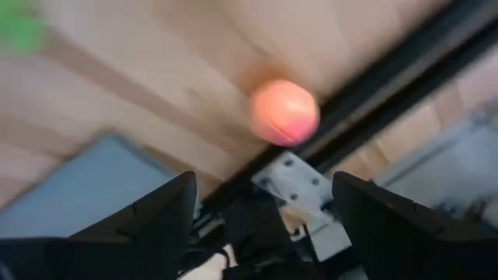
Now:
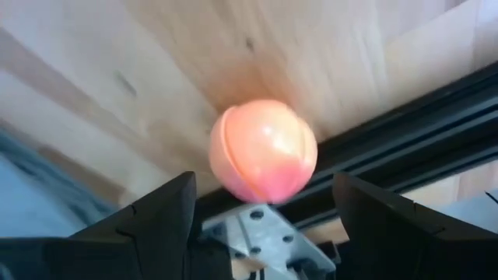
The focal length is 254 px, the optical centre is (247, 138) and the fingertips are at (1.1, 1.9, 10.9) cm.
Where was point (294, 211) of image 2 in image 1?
[315, 158]
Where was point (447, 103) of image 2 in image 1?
[395, 52]
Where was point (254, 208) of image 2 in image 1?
[286, 158]
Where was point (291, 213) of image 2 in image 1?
[313, 160]
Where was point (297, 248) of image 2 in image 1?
[325, 189]
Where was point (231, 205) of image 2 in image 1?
[270, 160]
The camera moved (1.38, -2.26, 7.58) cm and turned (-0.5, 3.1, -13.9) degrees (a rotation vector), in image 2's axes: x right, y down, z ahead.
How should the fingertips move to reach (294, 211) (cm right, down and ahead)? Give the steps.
Same point in image 1: (315, 158)
Lens distortion: small
With the camera's turn undone = (315, 158) rotated by (0.5, -3.1, 13.9) degrees = (294, 169)
Disparity in y = 169 - 211 = -42 px
Pixels from centre = 169 - 138 = 31 px
Depth = (focal length * move down - pixels from centre * move ahead) / disparity = (254 * (-2.26) - 31 * 7.58) / (-42) = (-574.04 - 234.98) / (-42) = -809.02 / (-42) = 19.3 cm
Right of the camera = (x - centre x) * depth / focal length = (294 - 247) * 19.3 / 254 = 3.6 cm
Down from the camera = (y - centre y) * depth / focal length = (211 - 138) * 19.3 / 254 = 5.5 cm
Offset = (right, down, depth) - fingertips = (3.6, 5.5, 19.3) - (1.1, 1.9, 10.9) = (2.5, 3.6, 8.4) cm
Between the fingers? no
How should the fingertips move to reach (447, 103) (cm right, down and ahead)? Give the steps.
Same point in image 1: (395, 52)
Lens distortion: small
With the camera's turn undone = (395, 52) rotated by (0.5, -3.1, 13.9) degrees = (393, 88)
Disparity in x = 393 - 447 = -54 px
Pixels from centre = 393 - 247 = 146 px
Depth = (focal length * move right - pixels from centre * move ahead) / disparity = (254 * 1.38 - 146 * 7.58) / (-54) = (350.52 - 1106.68) / (-54) = -756.16 / (-54) = 14.0 cm
Right of the camera = (x - centre x) * depth / focal length = (447 - 247) * 14.0 / 254 = 11.0 cm
Down from the camera = (y - centre y) * depth / focal length = (103 - 138) * 14.0 / 254 = -1.9 cm
Offset = (right, down, depth) - fingertips = (11.0, -1.9, 14.0) - (1.1, 1.9, 10.9) = (9.9, -3.8, 3.1) cm
Between the fingers? no
